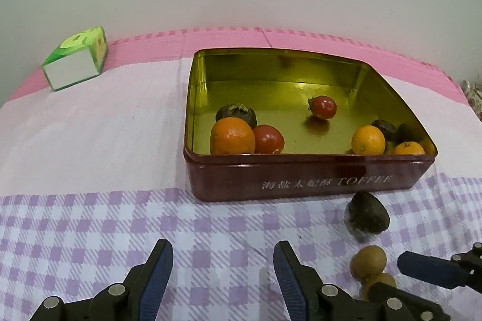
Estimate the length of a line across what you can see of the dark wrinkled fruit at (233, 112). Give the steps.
True size ≈ 3.6 cm
Edges: (218, 110), (256, 117)
Size in the image = √((256 - 218)² + (117 - 110)²) = 39 px
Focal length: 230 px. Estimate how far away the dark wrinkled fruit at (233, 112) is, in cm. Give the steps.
Depth = focal length · true size / size in the image = 230 · 3.6 / 39 = 21.2 cm
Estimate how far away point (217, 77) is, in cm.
27.3
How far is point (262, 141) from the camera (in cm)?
18.4
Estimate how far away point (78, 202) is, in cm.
18.2
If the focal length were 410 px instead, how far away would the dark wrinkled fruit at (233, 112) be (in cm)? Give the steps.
Depth = focal length · true size / size in the image = 410 · 3.6 / 39 = 37.8 cm
